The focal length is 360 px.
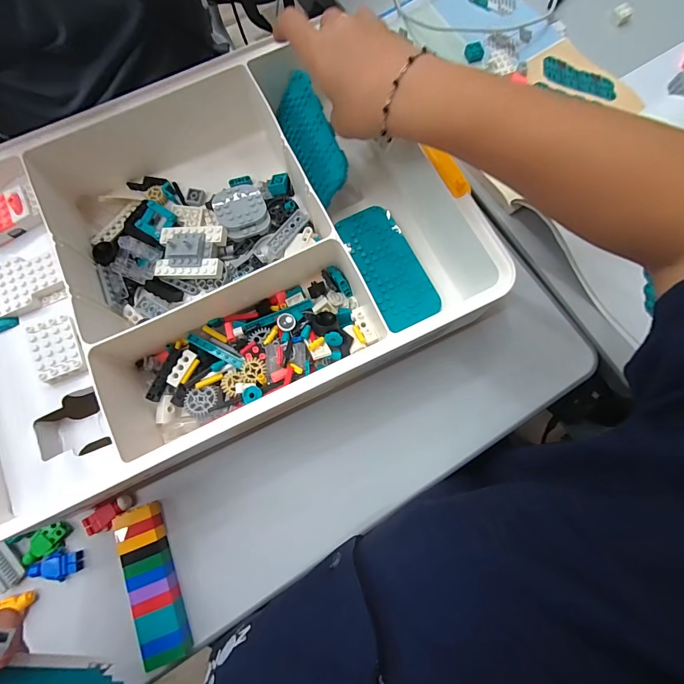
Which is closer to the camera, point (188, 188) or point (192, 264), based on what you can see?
point (192, 264)

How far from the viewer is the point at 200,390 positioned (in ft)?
0.985

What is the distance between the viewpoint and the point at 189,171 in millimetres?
380

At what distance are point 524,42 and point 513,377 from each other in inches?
15.37

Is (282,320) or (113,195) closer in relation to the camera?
(282,320)

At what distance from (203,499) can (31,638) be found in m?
0.165

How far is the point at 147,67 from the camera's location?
47.5 centimetres

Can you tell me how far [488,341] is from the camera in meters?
0.337

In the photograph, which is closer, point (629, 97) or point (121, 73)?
point (629, 97)

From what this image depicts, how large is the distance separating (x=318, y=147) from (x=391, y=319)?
174 mm

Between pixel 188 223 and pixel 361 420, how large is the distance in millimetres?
259

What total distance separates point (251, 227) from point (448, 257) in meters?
0.190

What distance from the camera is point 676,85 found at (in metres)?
0.392

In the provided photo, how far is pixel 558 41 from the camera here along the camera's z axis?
1.339 ft

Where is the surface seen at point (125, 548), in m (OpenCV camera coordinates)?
(-0.174, 0.166, 0.287)

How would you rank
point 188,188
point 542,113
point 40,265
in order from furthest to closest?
point 188,188, point 40,265, point 542,113

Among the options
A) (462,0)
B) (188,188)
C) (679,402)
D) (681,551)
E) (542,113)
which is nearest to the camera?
(681,551)

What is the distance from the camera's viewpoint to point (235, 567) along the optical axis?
0.975 feet

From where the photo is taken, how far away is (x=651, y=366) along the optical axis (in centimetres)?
20.9

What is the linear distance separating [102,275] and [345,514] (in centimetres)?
30.9

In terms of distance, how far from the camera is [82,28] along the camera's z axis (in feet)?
1.380

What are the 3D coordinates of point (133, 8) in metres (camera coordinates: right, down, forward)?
(-0.251, -0.401, 0.429)

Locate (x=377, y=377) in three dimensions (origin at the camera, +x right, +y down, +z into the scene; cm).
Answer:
(3.4, 3.4, 33.7)
